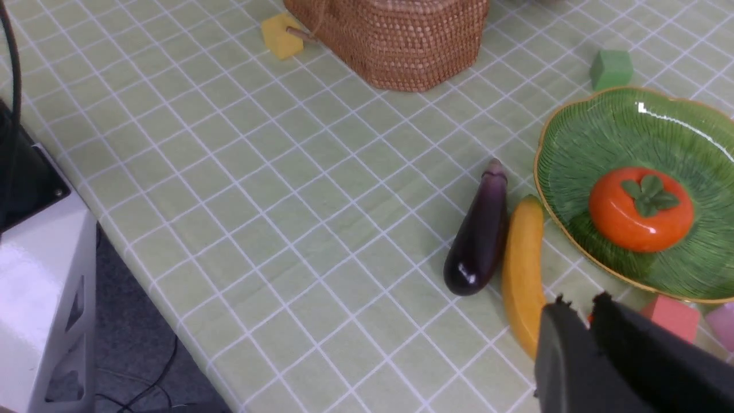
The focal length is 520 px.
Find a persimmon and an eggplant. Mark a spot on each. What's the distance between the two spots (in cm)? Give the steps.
Persimmon: at (640, 204), depth ≈ 47.0 cm
Eggplant: at (477, 247), depth ≈ 46.9 cm
Offset across the image ≈ 15.1 cm
Depth offset = 47.0 − 46.9 = 0.1 cm
Total distance = √(offset across the image² + depth offset²) = √(15.1² + 0.1²) = 15.1 cm
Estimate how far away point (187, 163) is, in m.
0.556
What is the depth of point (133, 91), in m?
0.609
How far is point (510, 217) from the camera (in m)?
0.529
